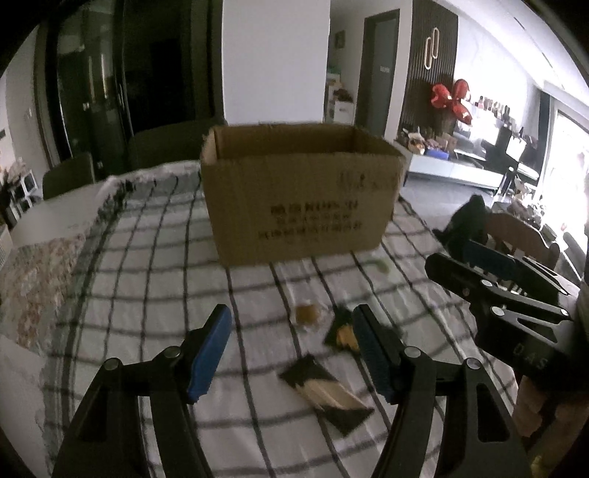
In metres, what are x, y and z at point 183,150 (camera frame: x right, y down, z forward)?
(-0.341, -0.314, 0.603)

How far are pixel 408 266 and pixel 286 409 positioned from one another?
259 mm

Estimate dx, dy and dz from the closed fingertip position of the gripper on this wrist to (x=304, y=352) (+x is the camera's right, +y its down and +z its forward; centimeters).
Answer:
(1.3, 7.3, 9.0)

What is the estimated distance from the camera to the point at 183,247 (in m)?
0.325

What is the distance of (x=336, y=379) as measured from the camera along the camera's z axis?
0.199m

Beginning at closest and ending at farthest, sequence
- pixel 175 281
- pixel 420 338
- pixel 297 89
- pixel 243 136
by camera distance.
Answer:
pixel 420 338 → pixel 175 281 → pixel 243 136 → pixel 297 89

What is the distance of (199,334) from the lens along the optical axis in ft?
0.288

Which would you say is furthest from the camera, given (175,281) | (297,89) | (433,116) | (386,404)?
(433,116)

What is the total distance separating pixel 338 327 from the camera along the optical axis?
0.241 metres

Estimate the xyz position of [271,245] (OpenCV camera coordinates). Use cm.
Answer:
(-2.5, -0.6, 28.2)

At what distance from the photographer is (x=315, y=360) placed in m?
0.211

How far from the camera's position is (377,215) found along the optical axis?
0.280m

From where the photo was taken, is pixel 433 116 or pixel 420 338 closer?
pixel 420 338

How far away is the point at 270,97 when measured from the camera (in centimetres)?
110.9

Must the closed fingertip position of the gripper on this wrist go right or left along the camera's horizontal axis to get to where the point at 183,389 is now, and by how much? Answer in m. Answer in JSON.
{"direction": "left", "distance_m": 0.037}

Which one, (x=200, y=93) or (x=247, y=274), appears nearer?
(x=247, y=274)

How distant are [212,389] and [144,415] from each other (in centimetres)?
8.8

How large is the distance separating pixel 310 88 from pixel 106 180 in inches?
46.38

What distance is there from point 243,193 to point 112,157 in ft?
5.758

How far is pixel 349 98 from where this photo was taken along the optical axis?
117.14 inches

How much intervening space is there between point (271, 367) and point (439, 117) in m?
2.866

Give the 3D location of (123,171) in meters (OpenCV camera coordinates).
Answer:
(-1.299, -0.607, 1.309)

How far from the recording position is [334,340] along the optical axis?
23.0cm

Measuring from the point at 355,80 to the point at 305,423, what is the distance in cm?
387.5

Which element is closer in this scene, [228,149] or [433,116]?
[228,149]

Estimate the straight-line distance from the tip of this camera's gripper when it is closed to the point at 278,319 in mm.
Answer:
127

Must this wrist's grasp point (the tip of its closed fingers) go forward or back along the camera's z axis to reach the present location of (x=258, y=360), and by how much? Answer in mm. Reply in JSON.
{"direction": "forward", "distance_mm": 82}
